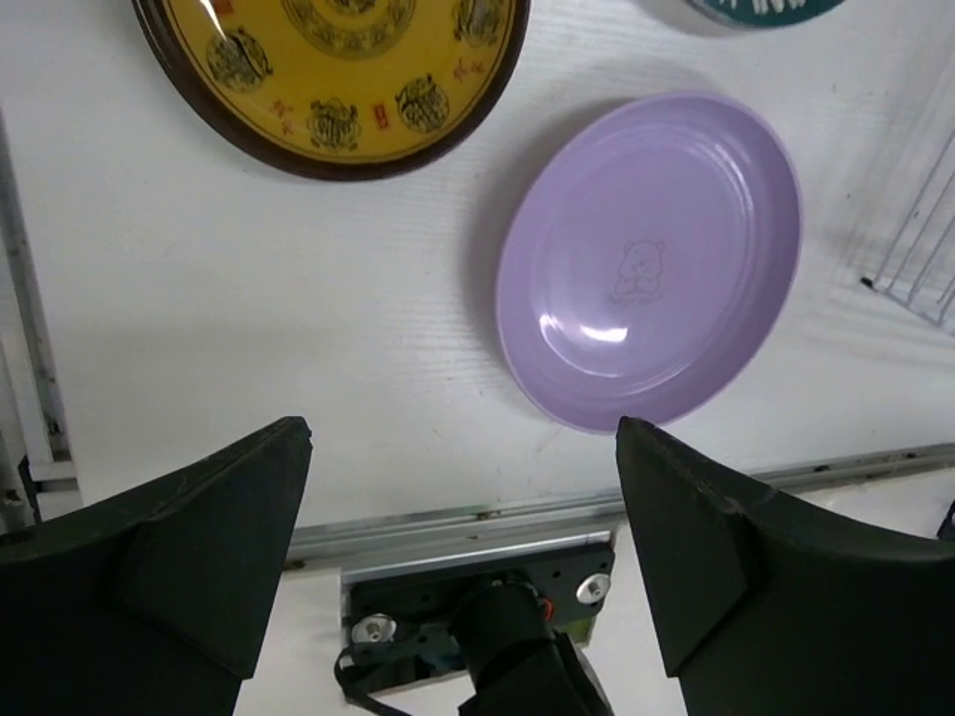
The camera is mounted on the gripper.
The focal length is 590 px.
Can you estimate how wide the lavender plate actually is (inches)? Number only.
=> 7.6
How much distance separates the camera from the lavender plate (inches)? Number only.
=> 13.6
